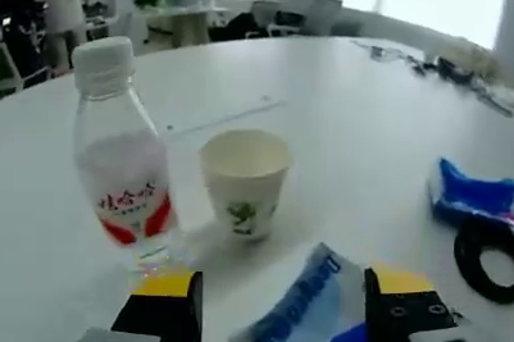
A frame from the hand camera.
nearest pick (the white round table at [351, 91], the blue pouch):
The blue pouch
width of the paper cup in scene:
61 millimeters
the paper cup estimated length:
86 millimeters
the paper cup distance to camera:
185 millimeters
